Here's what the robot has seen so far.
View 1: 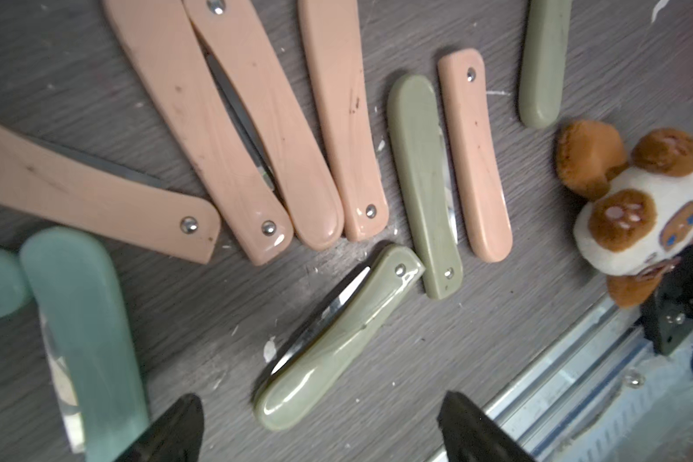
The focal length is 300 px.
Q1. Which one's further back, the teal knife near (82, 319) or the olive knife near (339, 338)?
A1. the olive knife

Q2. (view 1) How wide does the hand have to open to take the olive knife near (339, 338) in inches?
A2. roughly 1.1 in

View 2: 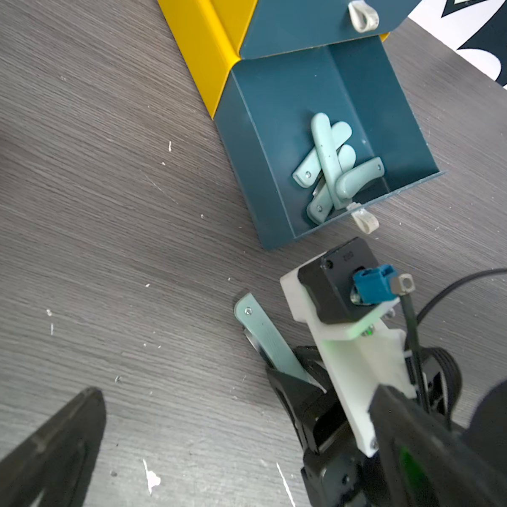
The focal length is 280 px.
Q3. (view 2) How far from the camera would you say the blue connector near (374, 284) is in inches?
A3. roughly 5.2 in

